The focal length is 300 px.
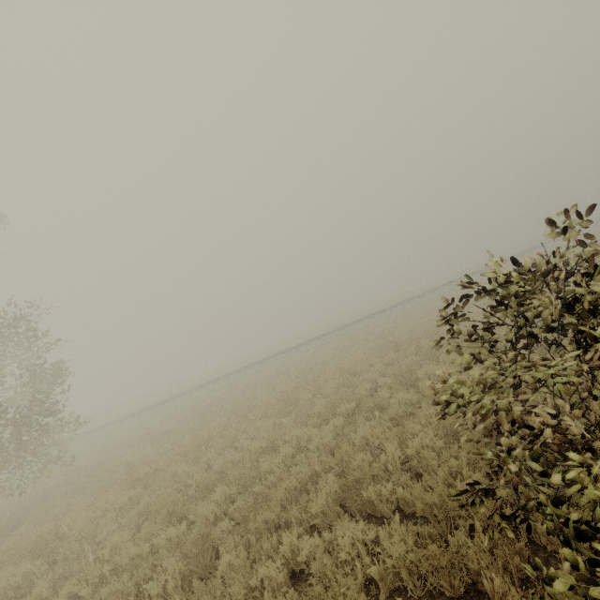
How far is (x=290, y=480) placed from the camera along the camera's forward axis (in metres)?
5.36

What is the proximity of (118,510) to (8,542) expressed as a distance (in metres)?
3.31

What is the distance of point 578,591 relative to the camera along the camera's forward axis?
2385mm

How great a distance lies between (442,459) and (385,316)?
22488 millimetres

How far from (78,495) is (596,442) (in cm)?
1393

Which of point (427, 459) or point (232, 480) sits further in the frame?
point (232, 480)

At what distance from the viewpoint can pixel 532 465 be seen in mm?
2057

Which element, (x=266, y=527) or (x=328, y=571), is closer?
(x=328, y=571)

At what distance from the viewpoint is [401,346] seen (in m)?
13.6

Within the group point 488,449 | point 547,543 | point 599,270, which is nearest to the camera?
point 599,270

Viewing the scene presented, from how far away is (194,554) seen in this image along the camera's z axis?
4762 millimetres

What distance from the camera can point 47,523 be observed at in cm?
801

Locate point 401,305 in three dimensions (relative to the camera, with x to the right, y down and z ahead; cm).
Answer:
(951, 48, 2806)

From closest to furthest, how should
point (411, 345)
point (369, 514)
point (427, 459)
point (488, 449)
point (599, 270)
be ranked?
point (599, 270)
point (488, 449)
point (369, 514)
point (427, 459)
point (411, 345)

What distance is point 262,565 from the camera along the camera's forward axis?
420 centimetres

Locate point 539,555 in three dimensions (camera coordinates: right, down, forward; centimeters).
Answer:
(250, 267, 313)

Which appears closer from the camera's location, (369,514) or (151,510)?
(369,514)

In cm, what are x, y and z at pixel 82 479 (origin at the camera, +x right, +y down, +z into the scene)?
(-848, 701, 1172)

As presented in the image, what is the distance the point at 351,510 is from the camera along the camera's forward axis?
462 cm

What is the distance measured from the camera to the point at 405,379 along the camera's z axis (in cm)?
877
